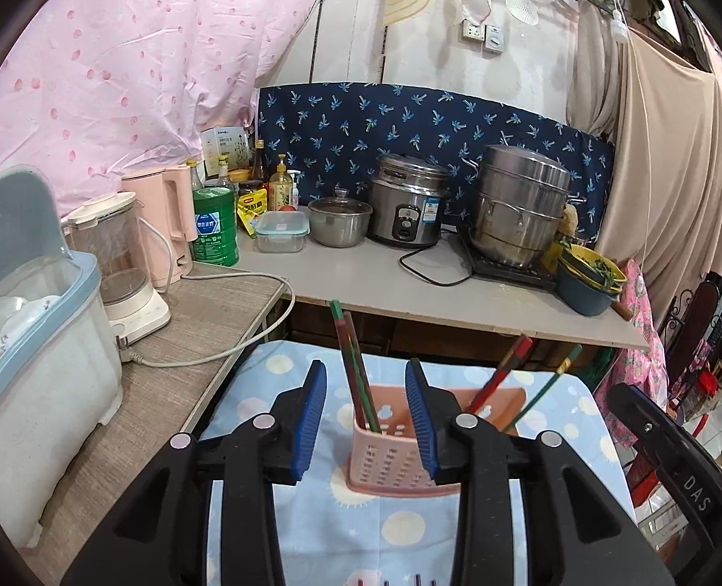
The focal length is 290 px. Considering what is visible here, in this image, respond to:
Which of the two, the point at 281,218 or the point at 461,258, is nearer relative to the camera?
the point at 281,218

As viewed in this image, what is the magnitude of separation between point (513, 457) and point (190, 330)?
47.8 cm

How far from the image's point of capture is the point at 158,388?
30.6cm

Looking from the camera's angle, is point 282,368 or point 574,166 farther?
point 574,166

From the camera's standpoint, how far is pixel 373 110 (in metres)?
0.875

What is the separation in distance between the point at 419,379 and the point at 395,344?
0.641 metres

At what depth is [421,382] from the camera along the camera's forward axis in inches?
4.01

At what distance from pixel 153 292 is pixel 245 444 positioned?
20.51 inches

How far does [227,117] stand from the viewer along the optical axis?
2.625 feet

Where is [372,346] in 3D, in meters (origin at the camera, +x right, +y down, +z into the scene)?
(0.032, 0.141, 0.759)

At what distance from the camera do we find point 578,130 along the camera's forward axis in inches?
29.25

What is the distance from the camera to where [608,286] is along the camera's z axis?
54.4 centimetres

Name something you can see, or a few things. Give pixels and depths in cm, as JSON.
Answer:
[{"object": "small lidded pot", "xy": [338, 222], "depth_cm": 77.0}, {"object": "steamer pot", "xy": [518, 208], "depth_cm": 62.9}, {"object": "pink perforated utensil holder", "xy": [392, 456], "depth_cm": 23.9}, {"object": "rice cooker", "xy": [406, 208], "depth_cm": 77.1}, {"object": "grey counter", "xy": [364, 278], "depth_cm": 67.5}, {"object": "pale blue dotted cloth", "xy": [411, 531], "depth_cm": 24.4}]

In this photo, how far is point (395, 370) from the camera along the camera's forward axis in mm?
478

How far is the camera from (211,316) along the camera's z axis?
1.486 ft

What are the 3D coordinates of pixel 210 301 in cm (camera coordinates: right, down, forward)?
(-28.3, 1.6, 49.0)

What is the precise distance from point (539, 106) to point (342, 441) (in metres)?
1.321

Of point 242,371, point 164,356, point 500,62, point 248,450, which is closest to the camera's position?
point 248,450
